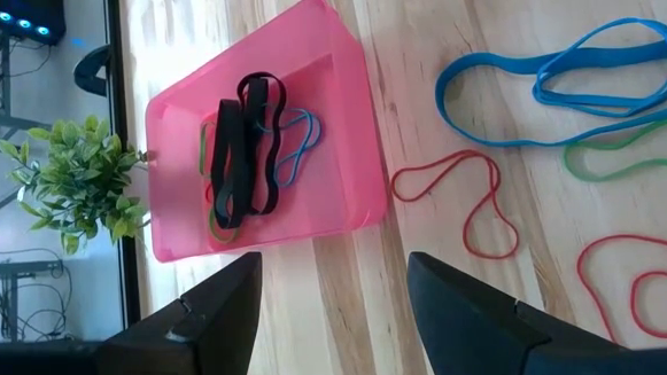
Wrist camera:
Do you agree or disagree: the gripper isn't to the left of the green potted plant located at (75, 186) in the wrist camera image.
Agree.
If the image were cropped to keep only x < width / 2, would the green potted plant located at (75, 186) be cut out?
No.
